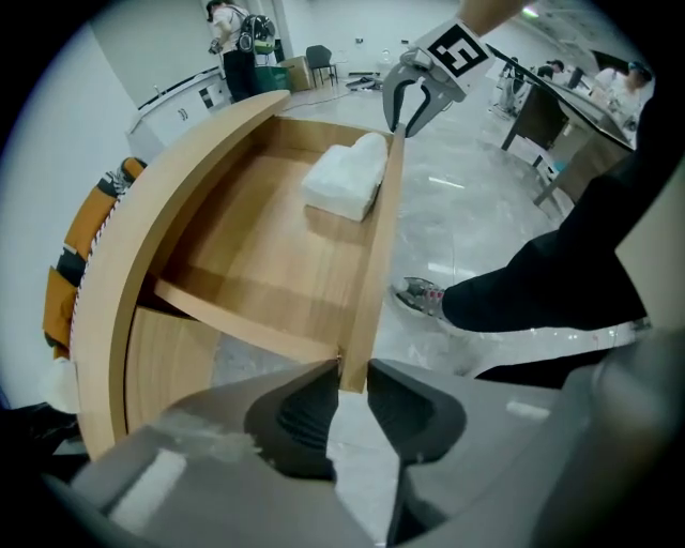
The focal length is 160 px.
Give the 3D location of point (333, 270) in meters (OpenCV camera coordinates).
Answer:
(-0.014, -0.008, 0.166)

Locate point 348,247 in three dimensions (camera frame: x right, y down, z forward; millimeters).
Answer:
(2, -33, 174)

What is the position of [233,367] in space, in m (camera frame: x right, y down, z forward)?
(-0.376, 0.299, 0.433)

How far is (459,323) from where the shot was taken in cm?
34.1

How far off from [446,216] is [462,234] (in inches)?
4.04

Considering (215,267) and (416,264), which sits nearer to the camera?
(215,267)

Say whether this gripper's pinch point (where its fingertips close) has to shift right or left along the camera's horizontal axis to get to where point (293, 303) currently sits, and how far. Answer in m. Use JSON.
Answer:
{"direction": "left", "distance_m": 0.060}

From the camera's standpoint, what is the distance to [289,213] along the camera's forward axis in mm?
183

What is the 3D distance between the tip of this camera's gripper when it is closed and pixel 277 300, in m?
0.093

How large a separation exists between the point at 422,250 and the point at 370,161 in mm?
435

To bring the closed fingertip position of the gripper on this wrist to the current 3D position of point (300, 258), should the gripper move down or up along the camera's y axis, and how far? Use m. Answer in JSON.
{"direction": "up", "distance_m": 0.074}

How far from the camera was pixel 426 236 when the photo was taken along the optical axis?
563 millimetres

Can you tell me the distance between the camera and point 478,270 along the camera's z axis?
1.660 ft

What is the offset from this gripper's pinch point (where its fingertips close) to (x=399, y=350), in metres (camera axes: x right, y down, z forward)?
(0.146, 0.156, 0.322)

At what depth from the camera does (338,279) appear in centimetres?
16.3

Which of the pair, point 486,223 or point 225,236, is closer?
point 225,236

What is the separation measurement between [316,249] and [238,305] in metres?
0.101

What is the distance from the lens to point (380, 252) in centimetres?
13.4

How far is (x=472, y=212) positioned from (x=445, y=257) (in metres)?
0.322

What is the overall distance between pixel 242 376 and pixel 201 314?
0.488m

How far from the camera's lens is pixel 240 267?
15.7cm

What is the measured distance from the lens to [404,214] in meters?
0.602

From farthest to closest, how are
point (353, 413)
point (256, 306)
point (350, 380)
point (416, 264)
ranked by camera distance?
point (416, 264)
point (353, 413)
point (256, 306)
point (350, 380)

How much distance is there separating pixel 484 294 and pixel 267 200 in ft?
1.366

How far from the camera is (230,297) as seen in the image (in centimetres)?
14.9

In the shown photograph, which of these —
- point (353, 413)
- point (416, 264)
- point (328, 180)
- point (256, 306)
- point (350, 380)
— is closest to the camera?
point (350, 380)

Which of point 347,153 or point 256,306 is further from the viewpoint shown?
point 347,153
